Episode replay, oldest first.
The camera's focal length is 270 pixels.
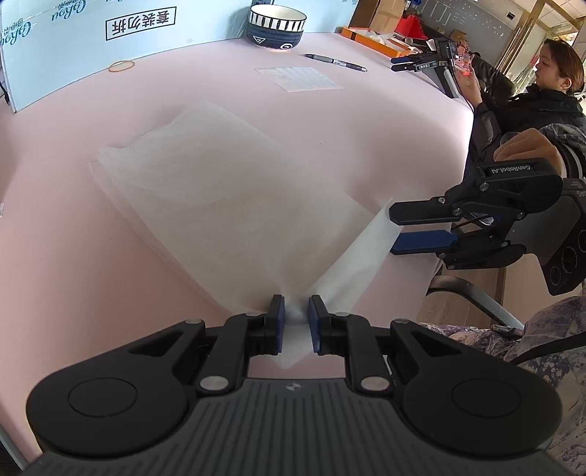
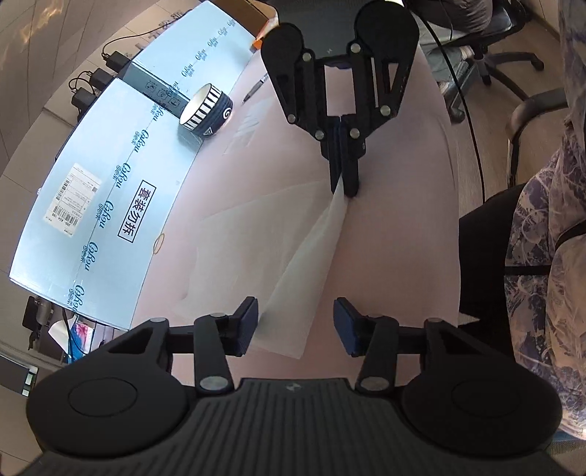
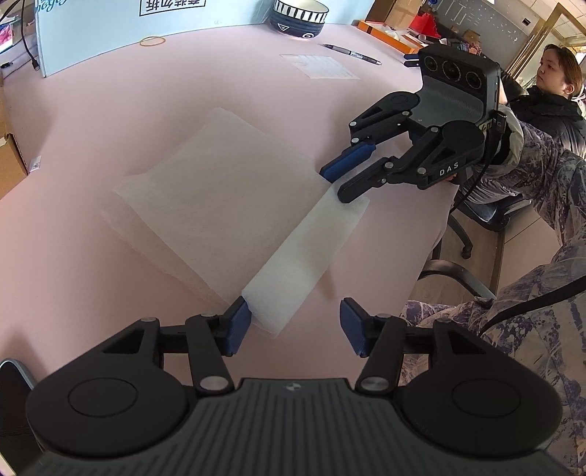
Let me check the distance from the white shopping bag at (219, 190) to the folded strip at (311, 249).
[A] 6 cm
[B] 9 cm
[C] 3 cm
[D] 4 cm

B

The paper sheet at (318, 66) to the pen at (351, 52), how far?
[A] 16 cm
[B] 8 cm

A

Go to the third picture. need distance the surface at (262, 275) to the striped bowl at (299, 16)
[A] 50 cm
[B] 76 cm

A

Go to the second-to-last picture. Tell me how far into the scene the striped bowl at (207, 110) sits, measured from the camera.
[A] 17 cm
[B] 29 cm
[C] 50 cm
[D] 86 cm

C

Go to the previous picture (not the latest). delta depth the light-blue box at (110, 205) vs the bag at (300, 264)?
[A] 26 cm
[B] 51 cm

A

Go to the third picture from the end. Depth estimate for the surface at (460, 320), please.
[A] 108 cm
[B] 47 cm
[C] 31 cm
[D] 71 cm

A

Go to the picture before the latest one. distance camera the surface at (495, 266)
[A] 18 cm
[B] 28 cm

B

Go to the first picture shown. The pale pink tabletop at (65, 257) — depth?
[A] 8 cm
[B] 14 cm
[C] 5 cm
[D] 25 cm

B

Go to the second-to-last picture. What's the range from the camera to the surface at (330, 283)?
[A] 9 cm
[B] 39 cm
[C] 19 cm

C

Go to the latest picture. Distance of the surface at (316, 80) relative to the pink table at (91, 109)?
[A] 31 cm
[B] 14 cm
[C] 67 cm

A

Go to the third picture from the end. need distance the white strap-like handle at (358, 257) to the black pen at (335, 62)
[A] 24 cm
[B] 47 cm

B

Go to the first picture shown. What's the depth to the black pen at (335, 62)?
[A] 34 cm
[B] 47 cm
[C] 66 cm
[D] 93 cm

B

